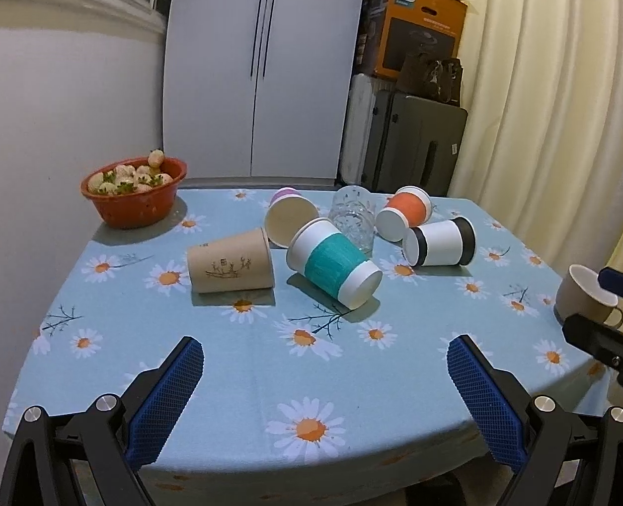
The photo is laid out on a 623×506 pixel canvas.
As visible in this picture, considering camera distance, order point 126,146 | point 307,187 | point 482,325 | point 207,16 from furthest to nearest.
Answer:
point 307,187
point 207,16
point 126,146
point 482,325

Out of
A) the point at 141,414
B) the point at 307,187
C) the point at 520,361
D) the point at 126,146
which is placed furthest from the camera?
the point at 307,187

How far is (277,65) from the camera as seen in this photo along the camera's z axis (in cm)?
137.2

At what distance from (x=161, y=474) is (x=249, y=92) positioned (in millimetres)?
1625

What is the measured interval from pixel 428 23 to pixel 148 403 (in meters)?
1.64

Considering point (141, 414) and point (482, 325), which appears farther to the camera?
point (482, 325)

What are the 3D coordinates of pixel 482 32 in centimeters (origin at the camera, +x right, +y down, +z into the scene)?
(77.5, -103.2, 98.5)

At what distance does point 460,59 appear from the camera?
1.17 metres

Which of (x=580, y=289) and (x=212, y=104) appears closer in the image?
(x=580, y=289)

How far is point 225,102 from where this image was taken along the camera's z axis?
56.26 inches

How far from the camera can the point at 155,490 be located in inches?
7.03

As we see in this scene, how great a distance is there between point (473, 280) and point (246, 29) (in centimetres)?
154.6

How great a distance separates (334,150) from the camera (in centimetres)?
170.1

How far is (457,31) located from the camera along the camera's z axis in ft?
3.65

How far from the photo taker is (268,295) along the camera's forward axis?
0.34 meters

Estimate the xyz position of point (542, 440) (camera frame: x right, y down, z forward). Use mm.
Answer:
(55, 45, 47)

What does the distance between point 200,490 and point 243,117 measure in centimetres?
162.2

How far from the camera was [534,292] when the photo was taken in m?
0.39

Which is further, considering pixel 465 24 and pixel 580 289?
pixel 465 24

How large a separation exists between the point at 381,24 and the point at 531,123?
82.0cm

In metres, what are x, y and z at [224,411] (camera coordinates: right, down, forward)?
(-0.070, 0.125, 0.215)

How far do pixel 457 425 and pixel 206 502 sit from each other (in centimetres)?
24.8

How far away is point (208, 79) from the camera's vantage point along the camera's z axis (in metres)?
1.34
